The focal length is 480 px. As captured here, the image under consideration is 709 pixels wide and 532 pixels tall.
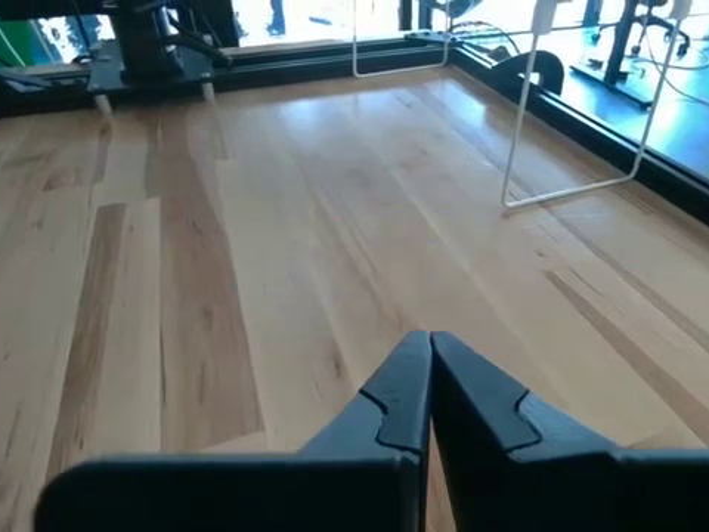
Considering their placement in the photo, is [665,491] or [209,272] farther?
[209,272]

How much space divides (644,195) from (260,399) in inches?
12.62

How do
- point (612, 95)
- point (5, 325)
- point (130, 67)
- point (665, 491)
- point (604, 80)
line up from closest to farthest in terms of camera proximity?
1. point (665, 491)
2. point (5, 325)
3. point (130, 67)
4. point (612, 95)
5. point (604, 80)

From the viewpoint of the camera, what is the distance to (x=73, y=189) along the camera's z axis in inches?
15.54

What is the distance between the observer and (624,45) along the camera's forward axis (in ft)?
9.811

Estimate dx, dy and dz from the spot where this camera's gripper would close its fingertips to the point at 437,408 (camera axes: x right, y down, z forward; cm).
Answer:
(-0.3, 0.8, -1.8)

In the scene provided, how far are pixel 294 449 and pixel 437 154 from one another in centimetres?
29.5

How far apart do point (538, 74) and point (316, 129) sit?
0.260 metres

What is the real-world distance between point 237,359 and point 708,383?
234 mm

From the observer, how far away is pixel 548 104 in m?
0.466

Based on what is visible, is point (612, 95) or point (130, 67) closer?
point (130, 67)

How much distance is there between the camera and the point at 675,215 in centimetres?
33.6

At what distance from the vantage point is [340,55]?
0.604 m

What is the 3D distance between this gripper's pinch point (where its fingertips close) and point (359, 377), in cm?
13.5

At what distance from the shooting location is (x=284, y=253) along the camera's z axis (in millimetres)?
318

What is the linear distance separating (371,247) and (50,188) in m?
0.268

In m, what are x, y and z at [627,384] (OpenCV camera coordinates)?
(0.132, 0.058, 0.224)

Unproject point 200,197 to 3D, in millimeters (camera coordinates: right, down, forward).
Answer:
(-117, -53, 378)

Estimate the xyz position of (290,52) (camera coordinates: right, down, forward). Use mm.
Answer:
(-79, -267, 609)

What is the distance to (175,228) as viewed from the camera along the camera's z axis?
13.62 inches

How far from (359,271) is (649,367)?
168 millimetres

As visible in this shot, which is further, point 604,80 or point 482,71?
point 604,80

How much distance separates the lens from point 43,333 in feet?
0.890

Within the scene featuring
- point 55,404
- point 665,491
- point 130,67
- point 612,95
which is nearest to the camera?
point 665,491

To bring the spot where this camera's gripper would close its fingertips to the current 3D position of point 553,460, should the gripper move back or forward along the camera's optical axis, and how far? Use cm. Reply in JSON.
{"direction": "back", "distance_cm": 5.5}

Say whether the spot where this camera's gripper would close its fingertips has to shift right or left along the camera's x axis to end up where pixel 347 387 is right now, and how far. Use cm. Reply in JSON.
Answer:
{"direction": "left", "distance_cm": 2.1}

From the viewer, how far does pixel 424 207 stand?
35.6 cm
